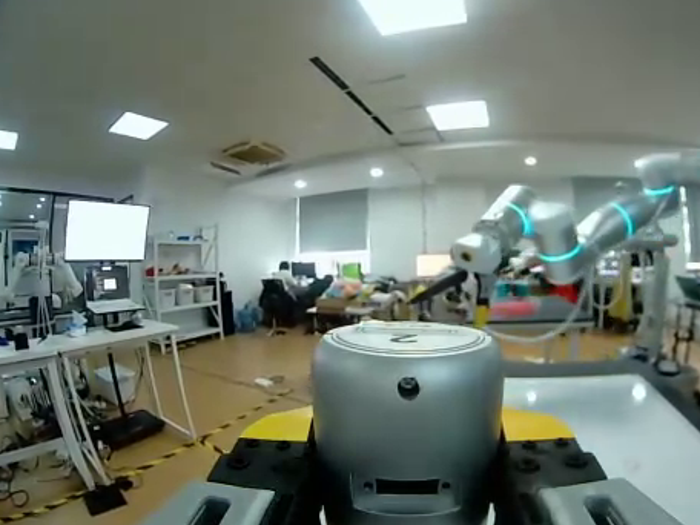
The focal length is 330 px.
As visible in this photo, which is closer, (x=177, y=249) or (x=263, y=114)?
(x=263, y=114)

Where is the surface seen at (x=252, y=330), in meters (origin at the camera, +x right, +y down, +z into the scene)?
(-1.683, 1.129, 5.281)

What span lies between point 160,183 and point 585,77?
5391 mm

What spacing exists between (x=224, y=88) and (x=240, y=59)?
47.5cm

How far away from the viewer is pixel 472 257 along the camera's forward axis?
1.905ft

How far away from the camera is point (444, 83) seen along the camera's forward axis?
248.6cm

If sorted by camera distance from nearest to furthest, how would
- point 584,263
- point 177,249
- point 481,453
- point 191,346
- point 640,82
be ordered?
point 481,453 < point 584,263 < point 640,82 < point 191,346 < point 177,249

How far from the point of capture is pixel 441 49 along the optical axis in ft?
6.562

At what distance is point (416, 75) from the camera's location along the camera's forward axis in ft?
7.907

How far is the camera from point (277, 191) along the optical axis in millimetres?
5660

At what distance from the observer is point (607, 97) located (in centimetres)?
208.0

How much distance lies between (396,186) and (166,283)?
389.6 centimetres

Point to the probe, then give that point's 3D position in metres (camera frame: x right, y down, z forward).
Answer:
[407, 459], at (0.012, 0.046, 0.065)

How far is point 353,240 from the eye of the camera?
5404 mm

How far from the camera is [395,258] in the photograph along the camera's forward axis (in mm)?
5127

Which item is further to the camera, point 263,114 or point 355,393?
point 263,114

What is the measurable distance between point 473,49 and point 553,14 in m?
0.708

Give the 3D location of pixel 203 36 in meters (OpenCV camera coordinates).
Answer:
(-1.120, -1.556, 1.706)
